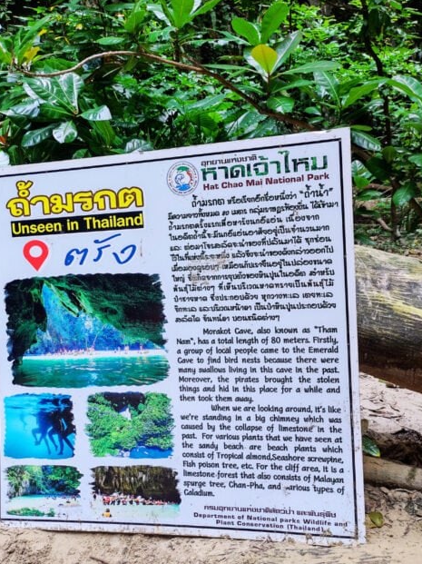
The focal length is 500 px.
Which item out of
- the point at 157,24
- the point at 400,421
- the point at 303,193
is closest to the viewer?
the point at 303,193

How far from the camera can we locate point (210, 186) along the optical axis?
132cm

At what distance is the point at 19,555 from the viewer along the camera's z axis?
1427 mm

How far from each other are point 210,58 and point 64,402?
6742 mm

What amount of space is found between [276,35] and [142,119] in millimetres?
2391

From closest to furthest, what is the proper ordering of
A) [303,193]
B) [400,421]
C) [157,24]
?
[303,193], [400,421], [157,24]

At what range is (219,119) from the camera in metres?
2.01

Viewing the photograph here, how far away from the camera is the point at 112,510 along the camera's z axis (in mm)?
1429

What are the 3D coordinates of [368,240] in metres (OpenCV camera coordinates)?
(0.79, -0.21, 2.51)

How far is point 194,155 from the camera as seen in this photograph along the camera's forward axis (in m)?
1.33

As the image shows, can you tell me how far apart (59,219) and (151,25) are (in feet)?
4.74

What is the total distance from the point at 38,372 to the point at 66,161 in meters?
0.62

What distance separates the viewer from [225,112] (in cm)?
220

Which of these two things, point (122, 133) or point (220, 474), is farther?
point (122, 133)

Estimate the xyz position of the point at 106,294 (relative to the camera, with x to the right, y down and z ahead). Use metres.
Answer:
(-0.30, 0.04, 1.41)

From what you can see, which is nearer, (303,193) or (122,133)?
(303,193)

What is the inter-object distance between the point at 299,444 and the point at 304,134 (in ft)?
2.61

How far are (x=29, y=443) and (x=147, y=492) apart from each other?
39cm

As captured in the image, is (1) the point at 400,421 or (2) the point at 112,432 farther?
(1) the point at 400,421

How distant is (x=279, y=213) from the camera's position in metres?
1.28

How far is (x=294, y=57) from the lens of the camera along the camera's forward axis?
272 cm

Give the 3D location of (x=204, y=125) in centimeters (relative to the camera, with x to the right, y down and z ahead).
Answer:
(-2, -61, 195)

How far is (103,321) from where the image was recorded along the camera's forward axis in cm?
142
